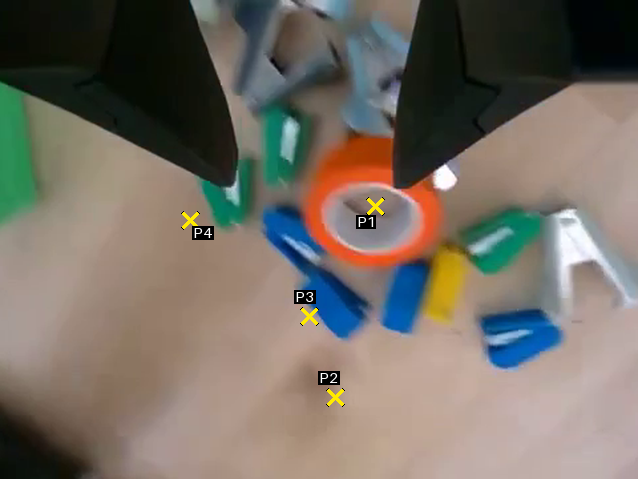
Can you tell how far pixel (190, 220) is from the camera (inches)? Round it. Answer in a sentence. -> From the lens, pixel (190, 220) is about 10 in away.
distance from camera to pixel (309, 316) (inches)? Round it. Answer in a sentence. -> Pixel (309, 316) is at a depth of 10 in.
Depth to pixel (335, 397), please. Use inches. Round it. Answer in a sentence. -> The image puts pixel (335, 397) at a depth of 11 in.
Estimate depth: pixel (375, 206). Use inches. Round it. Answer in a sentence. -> Looking through the camera, pixel (375, 206) is about 9 in away.
